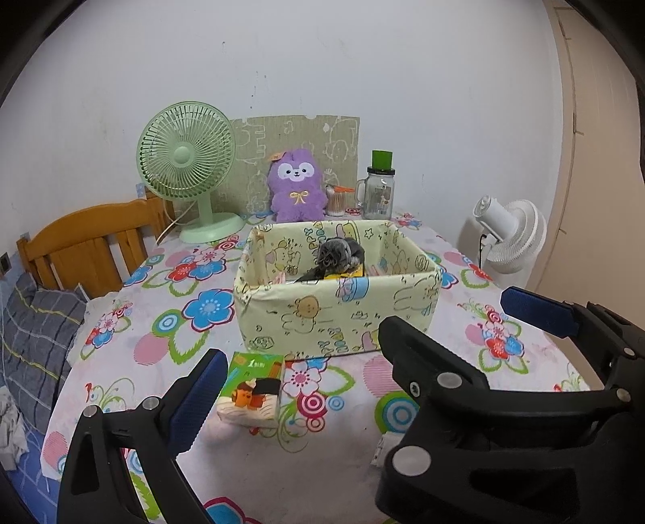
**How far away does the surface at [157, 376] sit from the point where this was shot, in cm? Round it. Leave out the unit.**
22

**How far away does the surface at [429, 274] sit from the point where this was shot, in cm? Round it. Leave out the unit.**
22

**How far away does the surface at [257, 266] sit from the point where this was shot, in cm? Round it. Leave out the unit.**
29

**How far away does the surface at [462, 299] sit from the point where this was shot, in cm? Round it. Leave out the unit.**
35

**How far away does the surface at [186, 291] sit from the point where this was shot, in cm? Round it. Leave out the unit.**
36

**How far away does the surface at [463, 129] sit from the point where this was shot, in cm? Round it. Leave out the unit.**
64

